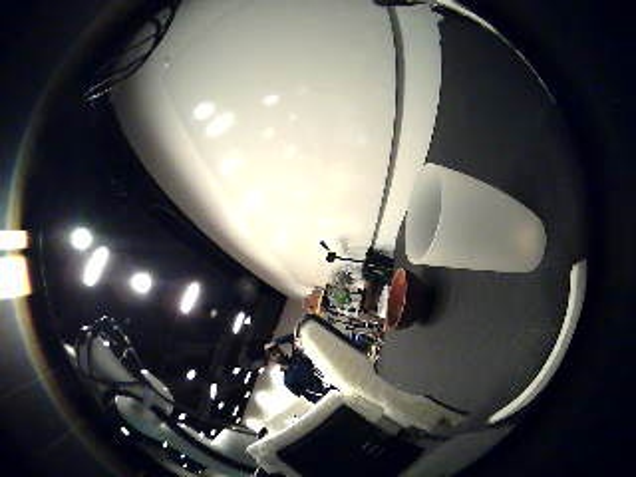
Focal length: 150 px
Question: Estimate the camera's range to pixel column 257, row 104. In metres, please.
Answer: 0.551 metres.

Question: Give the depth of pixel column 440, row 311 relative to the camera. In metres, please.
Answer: 0.272 metres.

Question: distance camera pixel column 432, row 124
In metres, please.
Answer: 0.407 metres.

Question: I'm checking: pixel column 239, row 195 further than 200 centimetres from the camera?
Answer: No.

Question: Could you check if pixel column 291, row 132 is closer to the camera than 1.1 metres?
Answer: Yes.

